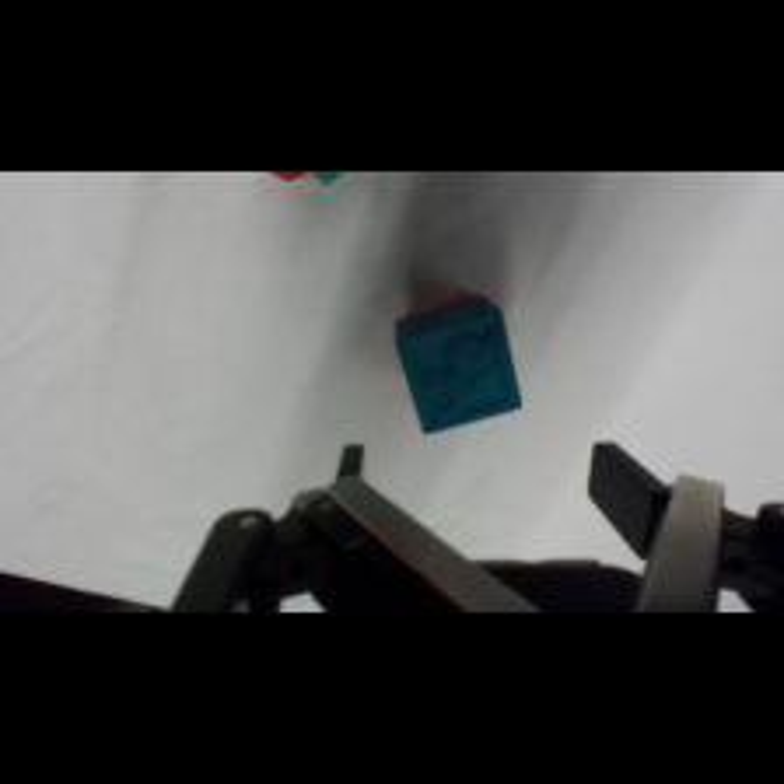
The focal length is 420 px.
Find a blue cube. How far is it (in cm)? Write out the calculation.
Location: (460, 365)
Endpoints: (407, 380), (508, 349)
Size in the image = sqrt((508 - 407)^2 + (380 - 349)^2) = 106 px
Physical size ≈ 5.5 cm
Distance from the camera = focal length * physical size / size in the image = 420 * 5.5 / 106 = 21.8 cm
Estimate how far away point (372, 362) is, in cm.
31.8
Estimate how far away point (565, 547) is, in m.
0.395
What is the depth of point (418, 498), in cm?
36.5
